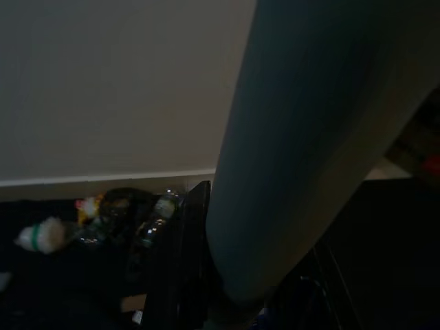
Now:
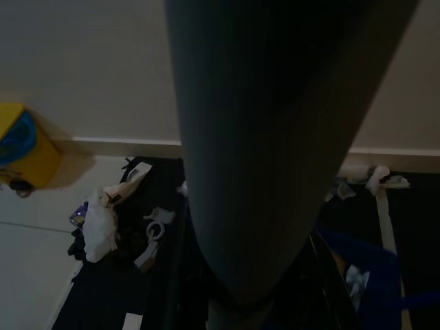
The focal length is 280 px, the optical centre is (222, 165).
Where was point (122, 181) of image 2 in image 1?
out of view
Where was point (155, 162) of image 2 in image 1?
out of view
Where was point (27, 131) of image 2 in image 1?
out of view
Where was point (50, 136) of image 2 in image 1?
out of view
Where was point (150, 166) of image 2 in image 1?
out of view
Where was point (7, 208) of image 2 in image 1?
out of view
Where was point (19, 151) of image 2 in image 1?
out of view
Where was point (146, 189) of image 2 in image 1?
out of view
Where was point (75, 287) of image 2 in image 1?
out of view
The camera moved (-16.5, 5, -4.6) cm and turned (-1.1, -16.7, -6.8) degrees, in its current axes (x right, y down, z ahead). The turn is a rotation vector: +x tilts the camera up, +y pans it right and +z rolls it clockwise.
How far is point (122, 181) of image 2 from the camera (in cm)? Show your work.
In image 1: out of view, so can't triangulate
Estimated depth ≈ 87.1 cm
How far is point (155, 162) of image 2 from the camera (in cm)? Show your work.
In image 1: out of view, so can't triangulate
Estimated depth ≈ 89.9 cm
